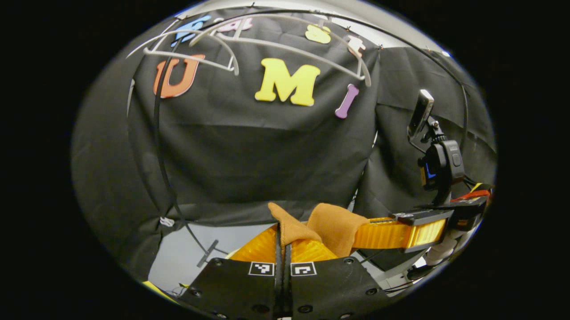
[INFO] point [252, 193]-point [356, 202] closer to camera: point [252, 193]
[INFO] distance point [238, 262] to point [252, 193]: 32.9 inches
[INFO] depth to point [208, 101]: 22.1 inches
[INFO] depth of point [399, 178]: 30.0 inches
[INFO] point [293, 101] observed depth: 27.9 inches
[INFO] point [238, 262] range from camera: 2.5 inches
[INFO] point [203, 174] depth value: 27.9 inches
